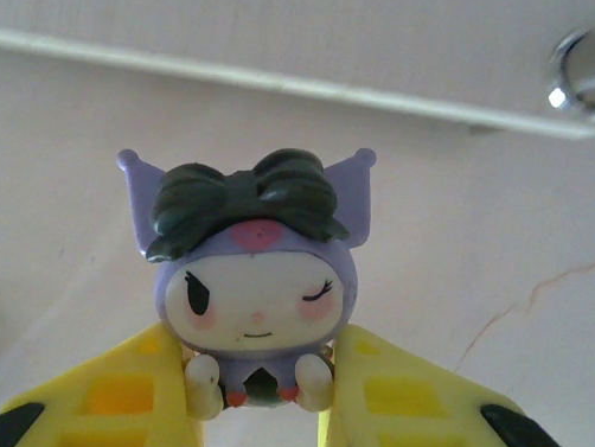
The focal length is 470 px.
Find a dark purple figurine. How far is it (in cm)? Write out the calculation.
Position in the image: (250, 246)
Opposite edges: (247, 171), (248, 405)
Size in the image = sqrt((248 - 247)^2 + (405 - 171)^2) = 234 px
Physical size ≈ 4.0 cm
Distance from the camera = focal length * physical size / size in the image = 470 * 4.0 / 234 = 8.0 cm
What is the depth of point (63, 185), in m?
0.208
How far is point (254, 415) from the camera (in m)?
0.211
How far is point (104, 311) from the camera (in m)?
0.208
